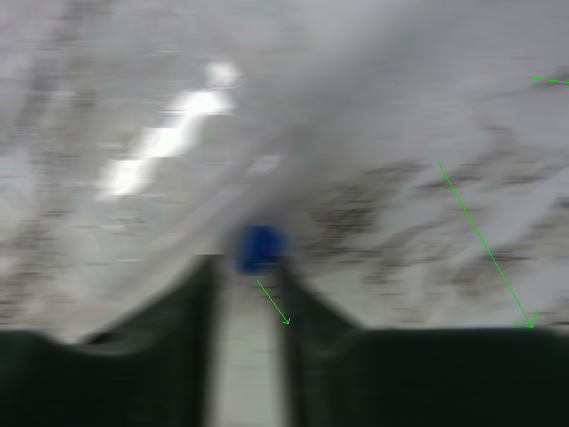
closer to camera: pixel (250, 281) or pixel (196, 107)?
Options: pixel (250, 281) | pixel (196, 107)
pixel (196, 107)
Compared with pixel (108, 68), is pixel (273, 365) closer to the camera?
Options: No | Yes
No
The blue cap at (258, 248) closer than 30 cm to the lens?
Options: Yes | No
Yes
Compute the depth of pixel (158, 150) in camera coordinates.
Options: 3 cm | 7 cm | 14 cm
14 cm
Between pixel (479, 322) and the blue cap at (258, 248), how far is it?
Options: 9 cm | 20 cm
9 cm
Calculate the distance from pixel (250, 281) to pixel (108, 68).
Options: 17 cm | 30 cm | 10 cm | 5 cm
10 cm
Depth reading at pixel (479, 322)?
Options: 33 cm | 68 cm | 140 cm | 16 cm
16 cm
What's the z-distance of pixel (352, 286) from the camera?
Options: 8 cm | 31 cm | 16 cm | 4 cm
16 cm
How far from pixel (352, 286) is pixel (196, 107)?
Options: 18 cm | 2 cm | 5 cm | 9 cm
9 cm
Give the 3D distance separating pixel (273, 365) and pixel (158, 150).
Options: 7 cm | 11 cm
11 cm
